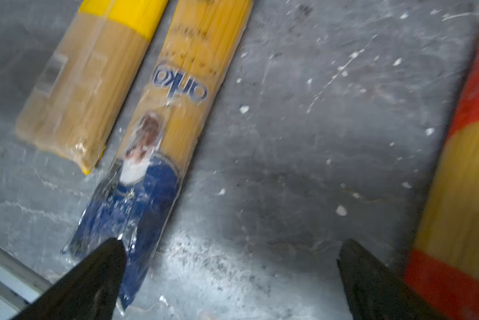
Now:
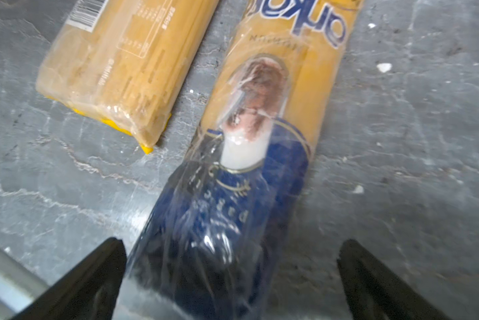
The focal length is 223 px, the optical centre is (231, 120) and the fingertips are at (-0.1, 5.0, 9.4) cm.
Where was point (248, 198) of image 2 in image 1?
[132, 199]
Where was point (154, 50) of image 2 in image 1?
[88, 107]
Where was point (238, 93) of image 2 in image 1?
[134, 136]
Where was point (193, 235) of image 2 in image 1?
[100, 224]
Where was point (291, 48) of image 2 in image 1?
[166, 106]
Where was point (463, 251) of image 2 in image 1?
[281, 228]
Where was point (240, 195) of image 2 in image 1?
[128, 198]
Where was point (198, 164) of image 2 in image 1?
[108, 181]
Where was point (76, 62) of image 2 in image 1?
[39, 117]
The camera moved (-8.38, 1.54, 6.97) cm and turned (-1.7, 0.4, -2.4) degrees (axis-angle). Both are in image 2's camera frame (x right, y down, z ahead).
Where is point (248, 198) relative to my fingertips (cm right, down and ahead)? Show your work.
Same point in image 1: (132, 199)
Lens distortion: small
With the camera's turn undone = (132, 199) rotated by (1.7, -0.4, 2.4) degrees = (128, 188)
Parallax in x = 128 - 248 = -120 px
Pixels from centre = 128 - 231 = -103 px
Depth = (focal length × move right - pixels from centre × move ahead) / parallax = (223 × (-8.38) - (-103) × 6.97) / (-120) = (-1868.74 - (-717.91)) / (-120) = -1150.83 / (-120) = 9.6 cm
Right of the camera ≈ 0.7 cm
Down from the camera ≈ 3.1 cm
From the fingertips = (right, down, depth) - fingertips = (0.7, 3.1, 9.6) - (-0.1, 5.0, 9.4) = (0.8, -1.9, 0.2) cm
Between the fingers? maybe
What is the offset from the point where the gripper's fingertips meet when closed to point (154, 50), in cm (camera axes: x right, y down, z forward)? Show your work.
Same point in image 1: (88, 107)
Lens distortion: small
With the camera's turn undone = (88, 107) rotated by (1.7, -0.4, 2.4) degrees = (86, 94)
Parallax in x = 86 - 154 = -68 px
Pixels from centre = 86 - 231 = -145 px
Depth = (focal length × move right - pixels from centre × move ahead) / parallax = (223 × (-8.38) - (-145) × 6.97) / (-68) = (-1868.74 - (-1010.65)) / (-68) = -858.09 / (-68) = 12.6 cm
Right of the camera ≈ -4.4 cm
Down from the camera ≈ -3.7 cm
From the fingertips = (right, down, depth) - fingertips = (-4.4, -3.7, 12.6) - (-0.1, 5.0, 9.4) = (-4.3, -8.7, 3.2) cm
Between the fingers? no
